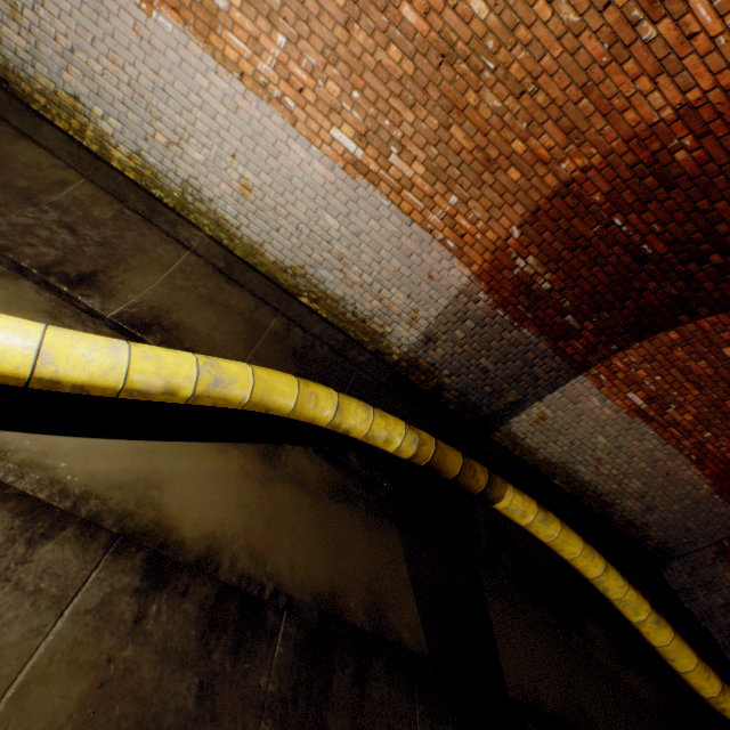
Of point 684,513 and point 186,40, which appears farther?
point 684,513

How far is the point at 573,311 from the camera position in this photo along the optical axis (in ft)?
14.7

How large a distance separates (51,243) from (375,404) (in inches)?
153

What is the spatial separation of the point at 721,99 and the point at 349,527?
461 centimetres

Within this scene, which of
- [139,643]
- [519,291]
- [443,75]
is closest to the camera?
[139,643]

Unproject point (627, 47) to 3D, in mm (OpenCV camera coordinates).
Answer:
(1916, -2315, 2660)

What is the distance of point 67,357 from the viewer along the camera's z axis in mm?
2312

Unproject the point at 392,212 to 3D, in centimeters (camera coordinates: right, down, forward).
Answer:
(31, -171, 409)

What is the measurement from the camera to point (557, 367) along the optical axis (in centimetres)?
493

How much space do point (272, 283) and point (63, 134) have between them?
261cm

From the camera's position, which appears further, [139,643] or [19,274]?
[19,274]

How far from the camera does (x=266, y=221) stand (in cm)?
429

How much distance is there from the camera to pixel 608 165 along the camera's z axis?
336 centimetres

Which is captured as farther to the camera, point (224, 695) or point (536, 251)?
point (536, 251)

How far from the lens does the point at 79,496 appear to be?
2457 millimetres

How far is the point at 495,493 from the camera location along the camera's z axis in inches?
188

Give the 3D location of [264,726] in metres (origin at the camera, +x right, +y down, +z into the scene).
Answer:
(-0.58, 2.09, 2.11)

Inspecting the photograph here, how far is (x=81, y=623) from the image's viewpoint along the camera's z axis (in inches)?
76.7

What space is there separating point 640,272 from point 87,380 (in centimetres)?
522

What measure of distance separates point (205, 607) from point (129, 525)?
2.54ft

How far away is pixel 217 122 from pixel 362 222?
1.79m

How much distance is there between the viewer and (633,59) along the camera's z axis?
2703 millimetres

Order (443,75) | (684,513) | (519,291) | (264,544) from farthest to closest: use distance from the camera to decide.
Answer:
(684,513)
(519,291)
(443,75)
(264,544)
